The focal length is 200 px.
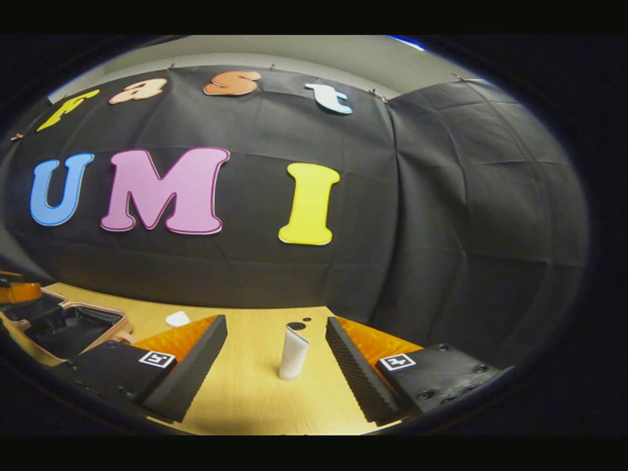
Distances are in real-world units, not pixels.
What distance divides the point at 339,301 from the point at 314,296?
4.31 inches

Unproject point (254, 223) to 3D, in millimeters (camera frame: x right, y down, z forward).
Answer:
(-160, -39, 527)

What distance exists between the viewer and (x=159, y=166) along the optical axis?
0.385 meters

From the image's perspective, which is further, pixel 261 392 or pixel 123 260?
pixel 123 260

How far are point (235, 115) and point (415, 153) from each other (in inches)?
28.08

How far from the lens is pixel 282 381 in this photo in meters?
0.267

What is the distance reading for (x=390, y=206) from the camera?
0.714 meters

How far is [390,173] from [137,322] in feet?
3.427

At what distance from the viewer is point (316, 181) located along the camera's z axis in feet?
1.898

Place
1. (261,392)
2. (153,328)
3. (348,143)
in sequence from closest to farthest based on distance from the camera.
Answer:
(261,392) < (153,328) < (348,143)

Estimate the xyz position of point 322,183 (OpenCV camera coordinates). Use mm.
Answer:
(32, -179, 586)

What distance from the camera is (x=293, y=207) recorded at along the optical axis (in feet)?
1.849

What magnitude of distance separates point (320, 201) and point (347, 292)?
38.6 cm

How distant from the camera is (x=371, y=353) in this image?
0.083 m

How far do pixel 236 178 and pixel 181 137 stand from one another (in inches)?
9.50

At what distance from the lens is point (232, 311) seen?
0.529m

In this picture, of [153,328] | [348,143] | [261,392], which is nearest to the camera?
[261,392]

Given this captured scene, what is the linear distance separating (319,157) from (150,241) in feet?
1.909

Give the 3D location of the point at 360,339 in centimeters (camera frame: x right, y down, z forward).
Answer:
(3.1, 6.9, 10.2)

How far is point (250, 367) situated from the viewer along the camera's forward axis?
0.965ft

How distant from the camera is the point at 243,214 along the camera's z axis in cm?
51.1

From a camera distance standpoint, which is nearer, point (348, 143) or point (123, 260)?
point (123, 260)

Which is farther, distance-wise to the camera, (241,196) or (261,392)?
(241,196)
